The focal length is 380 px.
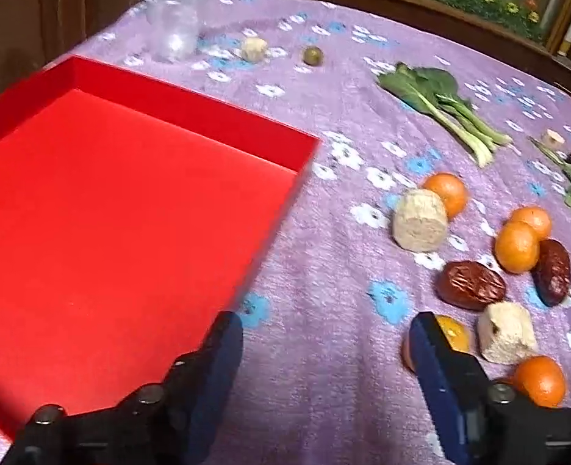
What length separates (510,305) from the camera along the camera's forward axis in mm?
177

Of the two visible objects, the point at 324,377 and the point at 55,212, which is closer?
the point at 324,377

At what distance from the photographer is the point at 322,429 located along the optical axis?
0.493 feet

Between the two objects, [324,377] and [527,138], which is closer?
[324,377]

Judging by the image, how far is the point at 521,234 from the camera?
0.22 metres

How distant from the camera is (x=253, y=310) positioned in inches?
7.43

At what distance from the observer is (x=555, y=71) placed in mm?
1139

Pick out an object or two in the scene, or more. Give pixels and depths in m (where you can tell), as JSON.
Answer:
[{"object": "empty red box", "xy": [182, 115], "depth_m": 0.266}, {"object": "orange", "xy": [454, 335]}]

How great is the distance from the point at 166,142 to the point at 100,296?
13.1 cm

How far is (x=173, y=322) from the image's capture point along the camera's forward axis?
0.17 m

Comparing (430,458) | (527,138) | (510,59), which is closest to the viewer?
(430,458)

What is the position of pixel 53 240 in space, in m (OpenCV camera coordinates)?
(-0.134, 0.005, 0.186)

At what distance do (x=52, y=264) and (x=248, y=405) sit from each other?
4.97 inches

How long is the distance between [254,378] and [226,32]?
1.420 ft

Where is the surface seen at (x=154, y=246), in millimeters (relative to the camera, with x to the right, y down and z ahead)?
(-73, 8, 200)

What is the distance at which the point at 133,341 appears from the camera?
0.16 metres

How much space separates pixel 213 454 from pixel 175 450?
86 mm

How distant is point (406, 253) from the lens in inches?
9.13
